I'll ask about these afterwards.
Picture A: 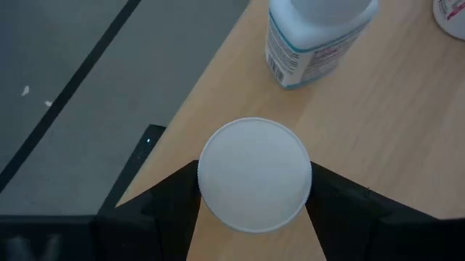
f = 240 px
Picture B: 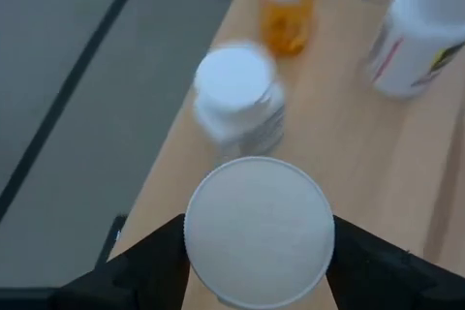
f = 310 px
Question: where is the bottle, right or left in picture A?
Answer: right

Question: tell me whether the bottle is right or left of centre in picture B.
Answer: right

